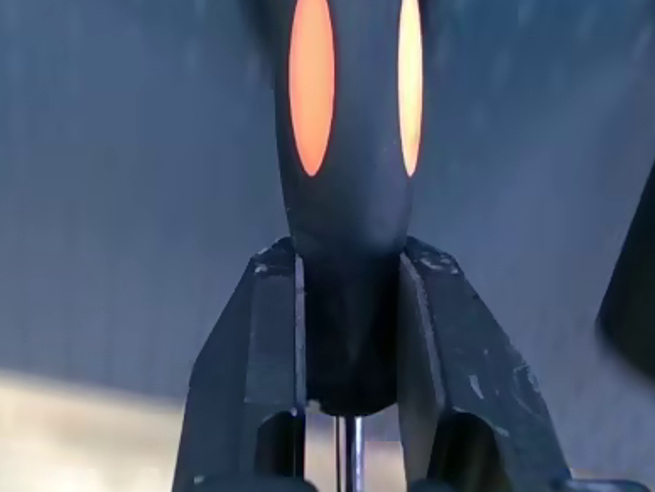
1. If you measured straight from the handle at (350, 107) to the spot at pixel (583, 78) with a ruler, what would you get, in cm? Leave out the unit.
19.3
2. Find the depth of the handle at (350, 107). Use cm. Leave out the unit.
11.0
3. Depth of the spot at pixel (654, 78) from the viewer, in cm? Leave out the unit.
26.8
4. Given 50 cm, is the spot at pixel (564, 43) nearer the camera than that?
yes
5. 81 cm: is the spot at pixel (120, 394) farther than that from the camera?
no
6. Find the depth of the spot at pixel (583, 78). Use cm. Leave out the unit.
26.9
